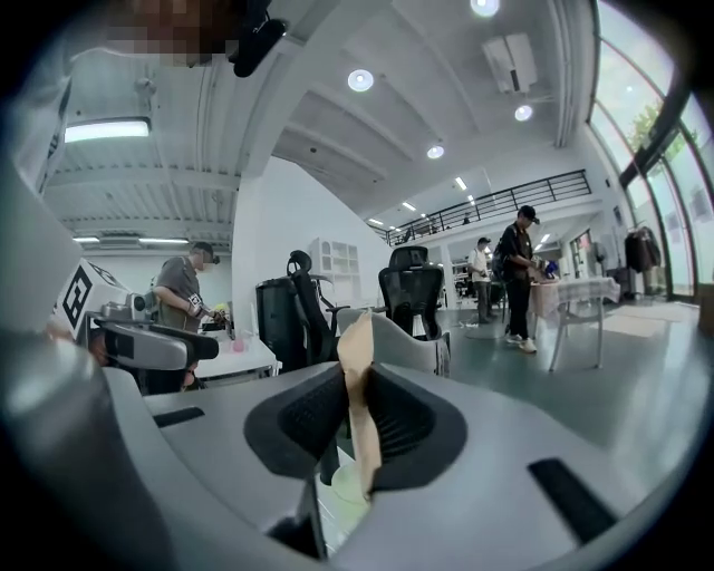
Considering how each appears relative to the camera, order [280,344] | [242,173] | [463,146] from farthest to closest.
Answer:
[463,146] → [242,173] → [280,344]

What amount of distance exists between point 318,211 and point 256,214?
165.2 cm

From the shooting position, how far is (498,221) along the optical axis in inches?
153.17

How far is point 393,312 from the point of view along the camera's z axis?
1242 millimetres

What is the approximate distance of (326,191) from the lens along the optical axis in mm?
3409

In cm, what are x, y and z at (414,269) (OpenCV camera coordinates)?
(39.0, -9.2, 114.9)

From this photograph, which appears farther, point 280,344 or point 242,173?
point 242,173

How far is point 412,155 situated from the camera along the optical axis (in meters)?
5.429

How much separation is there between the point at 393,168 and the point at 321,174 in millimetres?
2956

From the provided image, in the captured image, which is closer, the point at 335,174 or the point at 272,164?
the point at 272,164

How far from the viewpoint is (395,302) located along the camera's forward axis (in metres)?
1.221

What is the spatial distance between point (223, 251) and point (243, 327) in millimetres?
3404

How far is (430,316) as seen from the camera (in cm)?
125.0

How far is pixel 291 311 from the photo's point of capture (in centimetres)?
137.4

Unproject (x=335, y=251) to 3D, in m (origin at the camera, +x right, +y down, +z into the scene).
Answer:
(-0.449, -0.586, 3.137)

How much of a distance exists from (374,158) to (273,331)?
6891mm

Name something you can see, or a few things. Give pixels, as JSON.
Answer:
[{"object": "packet", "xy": [357, 379]}]

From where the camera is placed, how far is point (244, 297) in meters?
1.576
